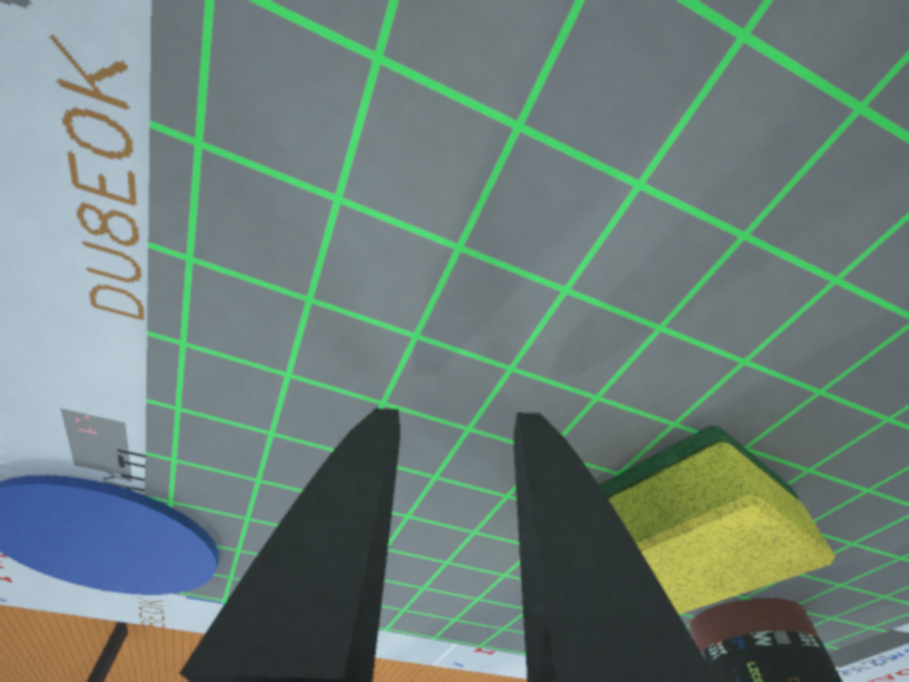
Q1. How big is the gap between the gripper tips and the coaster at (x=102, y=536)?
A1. Roughly 17.1 cm.

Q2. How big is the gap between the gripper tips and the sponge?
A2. Roughly 8.1 cm.

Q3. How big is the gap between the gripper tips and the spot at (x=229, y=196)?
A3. Roughly 8.5 cm.

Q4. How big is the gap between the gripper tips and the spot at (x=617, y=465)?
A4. Roughly 6.7 cm.

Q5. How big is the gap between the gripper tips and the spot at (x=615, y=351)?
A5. Roughly 5.1 cm.

